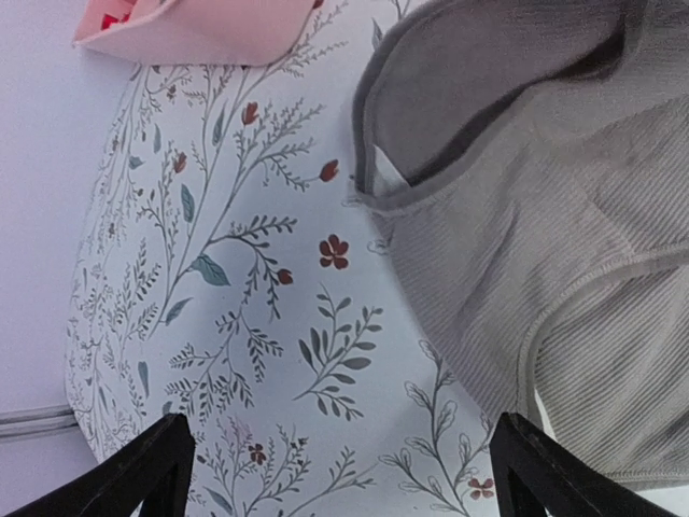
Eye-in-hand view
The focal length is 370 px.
Prompt: Test item: indicate whether the ribbed grey cloth at (534, 135) is located left or right of the gripper. Reply in plain English.
Response: I'd say right.

Prompt: How much more forward travel do the fingers need to be level with the ribbed grey cloth at (534, 135)? (in centimetres) Reply in plain English.
Response: Around 6.6cm to go.

Prompt: wrist camera: gripper needs up or down to point at the ribbed grey cloth at (534, 135)? Reply in plain English.
Response: Nudge it up.

